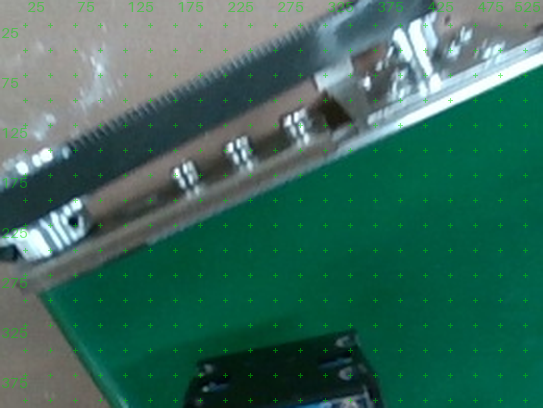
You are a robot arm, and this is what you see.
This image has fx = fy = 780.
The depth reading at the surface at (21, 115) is 24.0 cm.
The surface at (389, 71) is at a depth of 20.0 cm.
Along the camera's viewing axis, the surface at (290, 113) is 19.4 cm out.
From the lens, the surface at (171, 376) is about 19.3 cm away.
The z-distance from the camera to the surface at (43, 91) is 23.8 cm.
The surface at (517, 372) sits 19.7 cm from the camera.
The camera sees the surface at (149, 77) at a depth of 23.9 cm.
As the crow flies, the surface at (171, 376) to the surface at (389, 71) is 9.4 cm.
